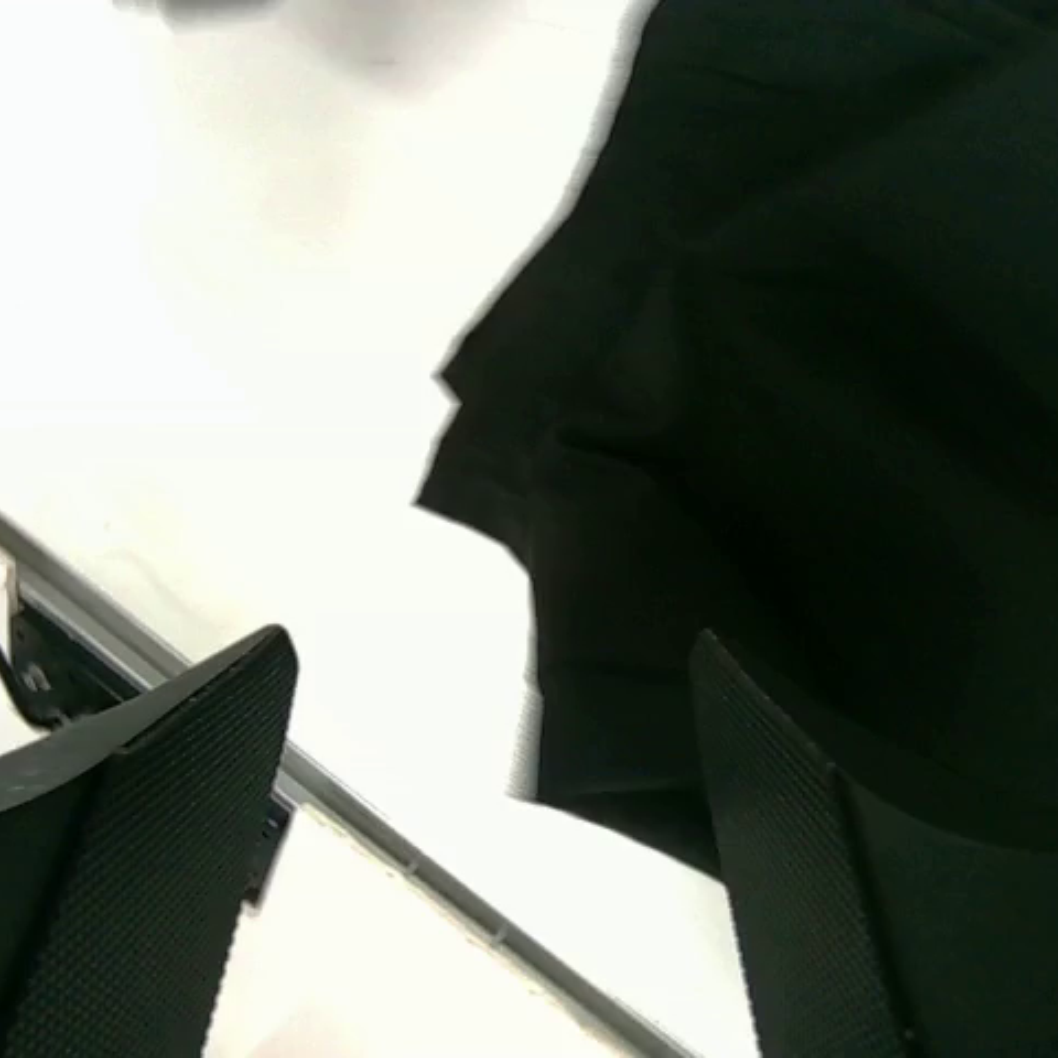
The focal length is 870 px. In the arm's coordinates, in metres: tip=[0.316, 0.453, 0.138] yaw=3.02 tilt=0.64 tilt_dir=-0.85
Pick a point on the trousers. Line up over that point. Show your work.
Trousers: pixel (880, 375)
Spot straight below the gripper: (696, 445)
Gap right in the picture ~ 0.042 m
Gap up in the picture ~ 0.025 m
Picture right, in the arm's axes = (cos(yaw), sin(yaw)) = (cos(3.02), sin(3.02)) = (-0.993, 0.121)
Picture up, in the arm's axes = (-sin(yaw), cos(yaw)) = (-0.121, -0.993)
Move = gap right * picture right + gap up * picture up = 0.042 * (-0.993, 0.121) + 0.025 * (-0.121, -0.993) = (-0.045, -0.020) m
Goal = tip + move = (0.316, 0.453) + (-0.045, -0.020) = (0.271, 0.433) m
Length of the move = sqrt((-0.045)**2 + (-0.020)**2) = 0.049 m
Lined up before moving (within 0.02 m)? 0.049 >= 0.02, so no
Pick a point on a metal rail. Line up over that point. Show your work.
Metal rail: pixel (373, 827)
Spot straight below the gripper: (696, 445)
Gap right in the picture ~ -0.147 m
Gap up in the picture ~ -0.232 m
Picture right, in the arm's axes = (cos(yaw), sin(yaw)) = (cos(3.02), sin(3.02)) = (-0.993, 0.121)
Picture up, in the arm's axes = (-sin(yaw), cos(yaw)) = (-0.121, -0.993)
Move = gap right * picture right + gap up * picture up = -0.147 * (-0.993, 0.121) + (-0.232) * (-0.121, -0.993) = (0.174, 0.213) m
Goal = tip + move = (0.316, 0.453) + (0.174, 0.213) = (0.490, 0.666) m
Length of the move = sqrt(0.174**2 + 0.213**2) = 0.275 m
Lined up before moving (within 0.02 m)? 0.275 >= 0.02, so no
